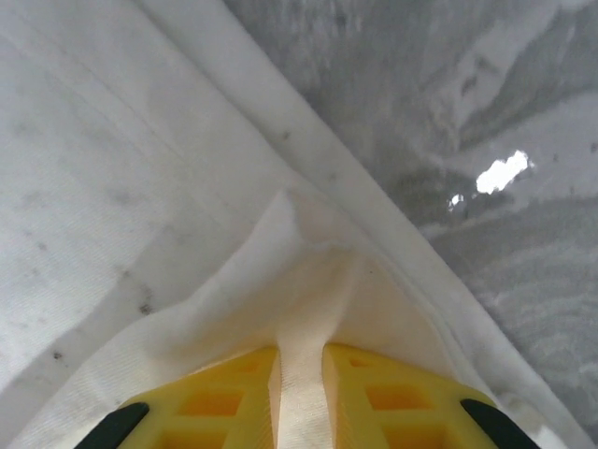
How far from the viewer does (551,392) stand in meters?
0.092

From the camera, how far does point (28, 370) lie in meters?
0.098

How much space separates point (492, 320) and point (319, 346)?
0.041 m

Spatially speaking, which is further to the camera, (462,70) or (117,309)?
(117,309)

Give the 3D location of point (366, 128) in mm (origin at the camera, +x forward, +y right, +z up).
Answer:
(68, 12, 18)

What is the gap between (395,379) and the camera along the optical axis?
0.236 feet

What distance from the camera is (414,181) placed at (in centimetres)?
7.2

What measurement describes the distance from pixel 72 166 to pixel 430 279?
0.079m

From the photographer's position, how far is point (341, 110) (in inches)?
2.64

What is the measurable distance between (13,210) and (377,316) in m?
0.085

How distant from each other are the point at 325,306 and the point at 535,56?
0.061 meters

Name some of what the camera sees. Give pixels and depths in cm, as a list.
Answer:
- fabric (304,310): 8.1 cm
- hem (364,198): 7.3 cm

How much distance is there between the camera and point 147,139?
0.072 metres

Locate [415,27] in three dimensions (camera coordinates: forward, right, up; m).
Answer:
(0.060, 0.019, 0.033)

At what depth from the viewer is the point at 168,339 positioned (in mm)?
84

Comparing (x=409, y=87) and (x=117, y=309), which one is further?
(x=117, y=309)

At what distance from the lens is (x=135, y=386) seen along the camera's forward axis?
0.091 meters
